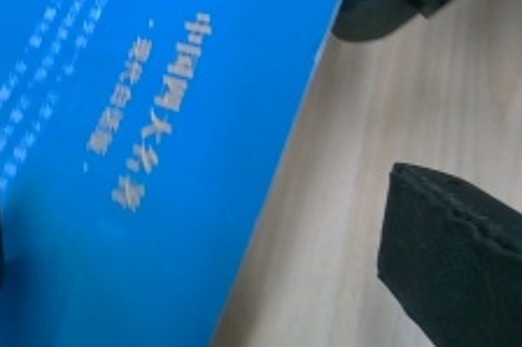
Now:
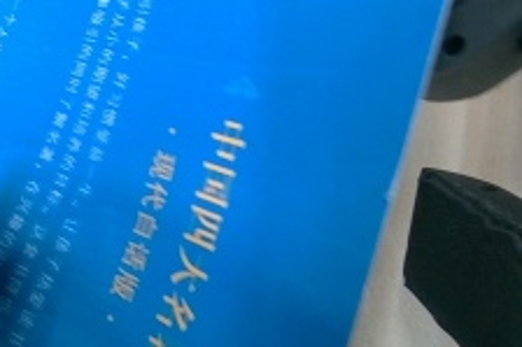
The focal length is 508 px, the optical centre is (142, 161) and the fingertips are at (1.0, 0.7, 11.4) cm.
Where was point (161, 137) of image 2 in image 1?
[141, 27]
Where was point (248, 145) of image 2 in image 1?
[213, 32]
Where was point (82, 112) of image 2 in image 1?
[71, 9]
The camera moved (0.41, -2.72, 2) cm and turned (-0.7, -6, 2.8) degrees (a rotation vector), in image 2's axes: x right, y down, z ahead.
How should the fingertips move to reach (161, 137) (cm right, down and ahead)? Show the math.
Match in image 1: (141, 27)
Lens distortion: small
Without the rotation = (141, 27) rotated by (0.7, 6, -2.8) degrees = (188, 19)
Shift in y = 19 − 137 = -118 px
Pixels from centre = 19 − 161 = -142 px
Depth = (focal length × move down − pixels from centre × move ahead) ÷ shift = (508 × (-2.72) − (-142) × 2) ÷ (-118) = (-1381.76 − (-284)) ÷ (-118) = -1097.76 ÷ (-118) = 9.3 cm
Right of the camera = (x − centre x) × depth ÷ focal length = (161 − 142) × 9.3 ÷ 508 = 0.3 cm
Down from the camera = (y − centre y) × depth ÷ focal length = (137 − 161) × 9.3 ÷ 508 = -0.4 cm
From the fingertips = (right, down, depth) − fingertips = (0.3, -0.4, 9.3) − (1.0, 0.7, 11.4) = (-0.7, -1.1, -2.1) cm
Would closing now pinch that exact spot? maybe
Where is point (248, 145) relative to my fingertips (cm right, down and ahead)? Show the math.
Match in image 1: (213, 32)
Lens distortion: small
Without the rotation = (213, 32) rotated by (0.7, 6, -2.8) degrees = (262, 18)
Shift in y = 18 − 145 = -127 px
Pixels from centre = 18 − 161 = -143 px
Depth = (focal length × move down − pixels from centre × move ahead) ÷ shift = (508 × (-2.72) − (-143) × 2) ÷ (-127) = (-1381.76 − (-286)) ÷ (-127) = -1095.76 ÷ (-127) = 8.6 cm
Right of the camera = (x − centre x) × depth ÷ focal length = (248 − 142) × 8.6 ÷ 508 = 1.8 cm
Down from the camera = (y − centre y) × depth ÷ focal length = (145 − 161) × 8.6 ÷ 508 = -0.3 cm
From the fingertips = (right, down, depth) − fingertips = (1.8, -0.3, 8.6) − (1.0, 0.7, 11.4) = (0.8, -1.0, -2.8) cm
Would closing now pinch that exact spot? no
